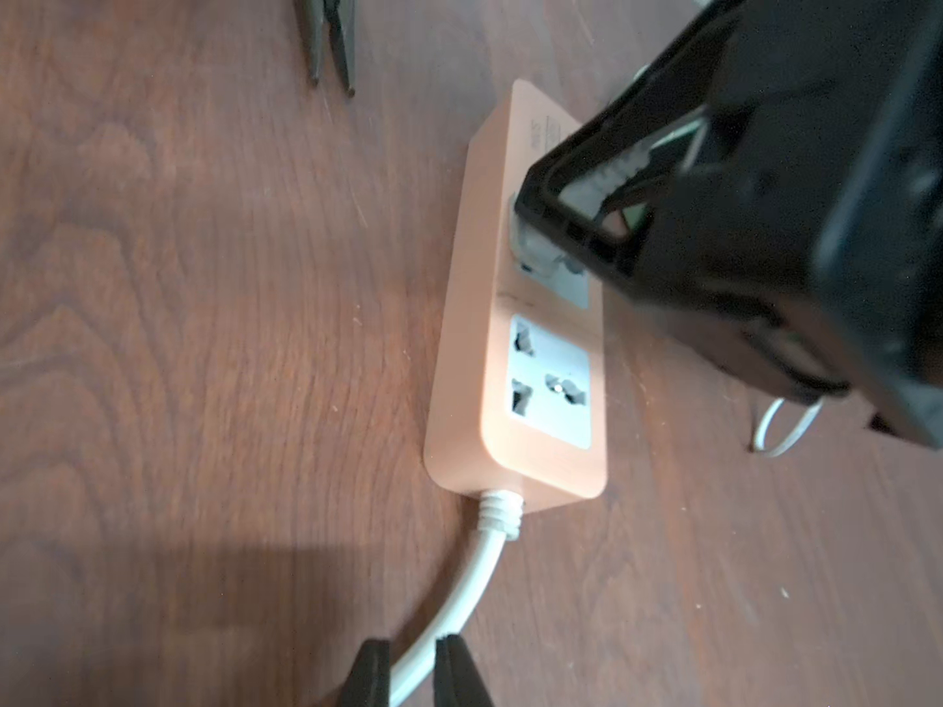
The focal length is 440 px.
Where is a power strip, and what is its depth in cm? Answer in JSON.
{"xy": [514, 426], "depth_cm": 11.5}
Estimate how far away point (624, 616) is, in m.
0.160
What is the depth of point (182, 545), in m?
0.098
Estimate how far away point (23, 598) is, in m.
0.083
